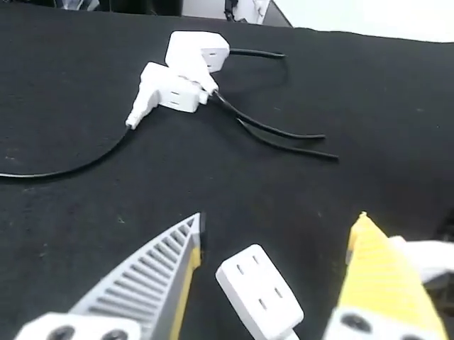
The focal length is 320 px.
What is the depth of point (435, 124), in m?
0.36
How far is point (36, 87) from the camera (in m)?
0.27
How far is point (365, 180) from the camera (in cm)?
28.3
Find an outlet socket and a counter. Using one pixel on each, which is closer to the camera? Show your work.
Outlet socket: at (259, 290), depth ≈ 18.1 cm
Counter: at (86, 99), depth ≈ 27.2 cm
Comparison: 18.1 < 27.2
Closer to the camera: outlet socket
